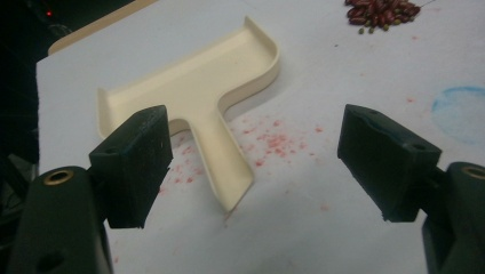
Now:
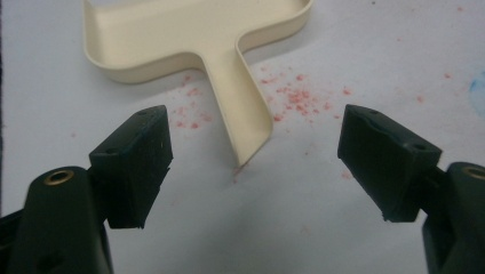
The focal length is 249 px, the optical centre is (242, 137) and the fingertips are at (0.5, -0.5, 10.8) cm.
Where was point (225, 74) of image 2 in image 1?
[212, 130]
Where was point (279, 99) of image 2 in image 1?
[260, 146]
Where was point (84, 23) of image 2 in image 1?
[97, 108]
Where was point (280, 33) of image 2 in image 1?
[256, 87]
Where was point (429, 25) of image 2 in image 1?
[388, 57]
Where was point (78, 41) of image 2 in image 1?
[94, 122]
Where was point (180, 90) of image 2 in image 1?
[176, 151]
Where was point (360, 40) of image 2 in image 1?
[328, 80]
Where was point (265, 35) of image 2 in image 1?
[242, 92]
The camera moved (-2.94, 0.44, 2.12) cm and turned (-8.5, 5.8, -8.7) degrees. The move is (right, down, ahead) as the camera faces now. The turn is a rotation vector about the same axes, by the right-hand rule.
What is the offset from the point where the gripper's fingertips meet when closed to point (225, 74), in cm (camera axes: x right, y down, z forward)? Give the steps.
Match in image 1: (212, 130)
Lens distortion: small
With the camera's turn undone = (212, 130) rotated by (8.5, -5.8, 8.7) degrees = (190, 86)
Shift in x = 190 - 225 = -35 px
Pixels from centre = 190 - 242 = -52 px
Depth = (focal length · move right - pixels from centre · move ahead) / shift = (249 · (-2.94) - (-52) · 2.12) / (-35) = (-732.06 - (-110.24)) / (-35) = -621.82 / (-35) = 17.8 cm
Right of the camera = (x - centre x) · depth / focal length = (225 - 242) · 17.8 / 249 = -1.2 cm
Down from the camera = (y - centre y) · depth / focal length = (74 - 137) · 17.8 / 249 = -4.5 cm
Offset = (right, down, depth) - fingertips = (-1.2, -4.5, 17.8) - (0.5, -0.5, 10.8) = (-1.7, -4.0, 7.0) cm
Between the fingers? no
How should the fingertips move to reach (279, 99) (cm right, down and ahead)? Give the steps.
Match in image 1: (260, 146)
Lens distortion: small
With the camera's turn undone = (260, 146) rotated by (8.5, -5.8, 8.7) degrees = (236, 110)
Shift in x = 236 - 279 = -43 px
Pixels from centre = 236 - 242 = -6 px
Depth = (focal length · move right - pixels from centre · move ahead) / shift = (249 · (-2.94) - (-6) · 2.12) / (-43) = (-732.06 - (-12.72)) / (-43) = -719.34 / (-43) = 16.7 cm
Right of the camera = (x - centre x) · depth / focal length = (279 - 242) · 16.7 / 249 = 2.5 cm
Down from the camera = (y - centre y) · depth / focal length = (99 - 137) · 16.7 / 249 = -2.5 cm
Offset = (right, down, depth) - fingertips = (2.5, -2.5, 16.7) - (0.5, -0.5, 10.8) = (2.0, -2.0, 5.9) cm
Between the fingers? no
